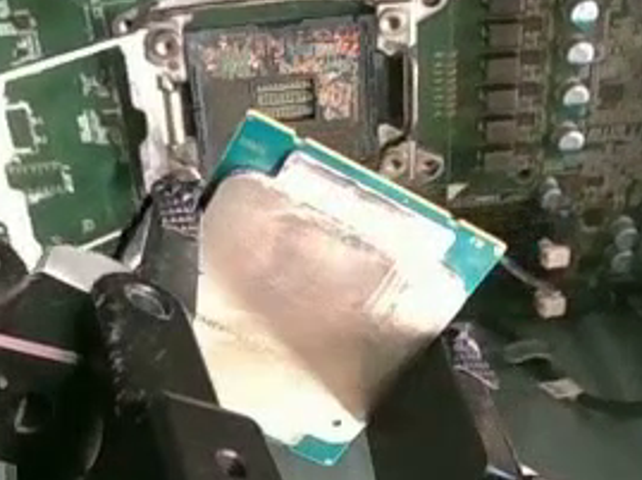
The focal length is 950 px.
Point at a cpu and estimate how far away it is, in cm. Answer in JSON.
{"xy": [330, 299], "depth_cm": 13.9}
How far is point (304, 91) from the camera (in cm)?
30.1
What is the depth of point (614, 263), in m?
0.332
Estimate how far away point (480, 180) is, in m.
0.322
